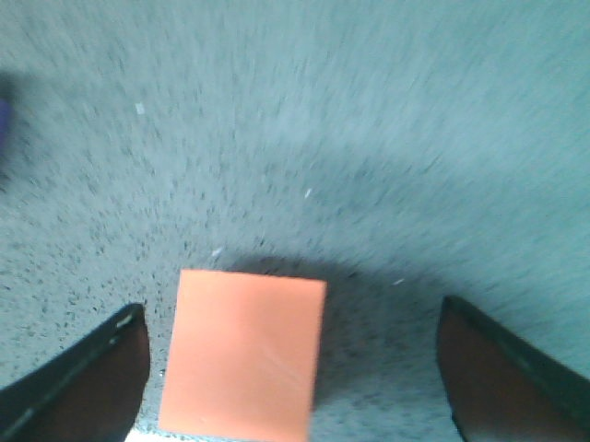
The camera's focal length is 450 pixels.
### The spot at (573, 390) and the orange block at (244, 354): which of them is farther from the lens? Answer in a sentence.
Measured from the camera, the farther of the spot at (573, 390) and the orange block at (244, 354) is the orange block at (244, 354).

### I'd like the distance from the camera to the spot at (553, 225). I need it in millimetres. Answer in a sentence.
Along the camera's viewing axis, the spot at (553, 225) is 256 mm out.

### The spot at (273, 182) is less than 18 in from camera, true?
Yes

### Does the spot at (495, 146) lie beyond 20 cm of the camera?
Yes

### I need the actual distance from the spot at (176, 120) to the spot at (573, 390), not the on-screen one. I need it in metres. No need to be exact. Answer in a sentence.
The real-world distance between the spot at (176, 120) and the spot at (573, 390) is approximately 0.24 m.

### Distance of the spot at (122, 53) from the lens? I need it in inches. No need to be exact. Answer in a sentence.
The distance from the camera to the spot at (122, 53) is 11 in.

